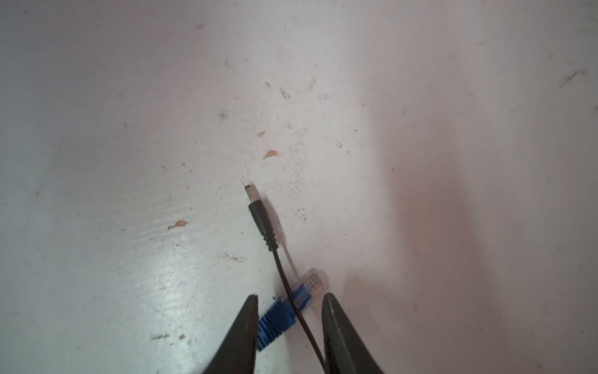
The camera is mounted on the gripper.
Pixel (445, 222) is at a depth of 12.4 cm.
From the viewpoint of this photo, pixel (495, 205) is 12.7 cm away.
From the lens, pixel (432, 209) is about 12.5 cm away.
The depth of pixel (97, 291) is 11.4 cm.
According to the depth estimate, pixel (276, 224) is 12.0 cm from the camera.
